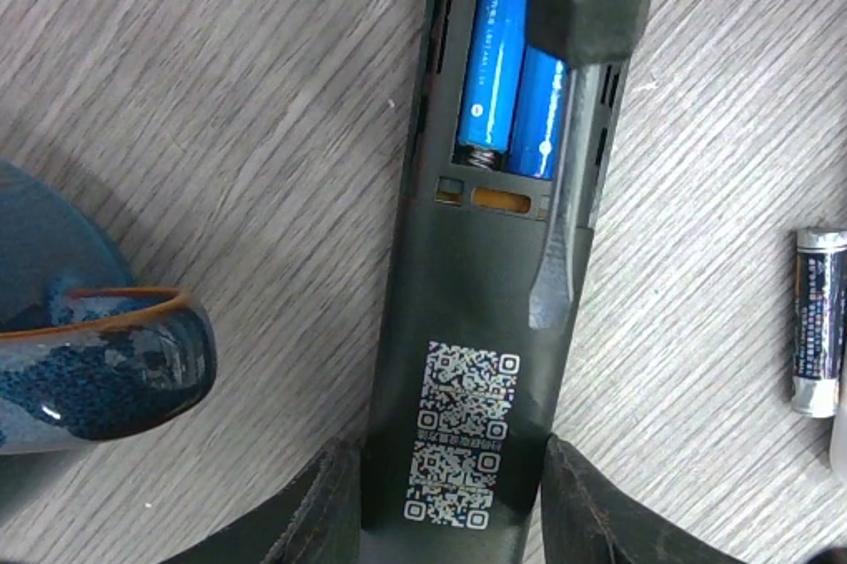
If someone blew on the blue mug from the side facing the middle of the photo, which way would it drift in the image, left or right?
Answer:
left
From the camera's view, which way should the blue mug not be slid if it is meant to get closer to the black remote sideways: right or left?
Answer:
left
Would 'it's to the left of the black remote' be a correct hint for locating the loose dark battery at column 819, row 316 in this photo?
Answer:
no
